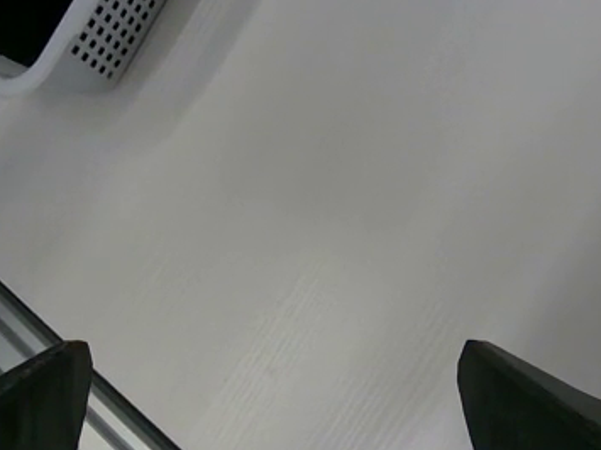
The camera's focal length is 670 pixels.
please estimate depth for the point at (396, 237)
About 41.9 centimeters
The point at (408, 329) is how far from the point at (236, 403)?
About 12.4 centimeters
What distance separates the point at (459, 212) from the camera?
About 40.9 centimeters
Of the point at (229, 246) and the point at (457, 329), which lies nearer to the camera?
The point at (457, 329)
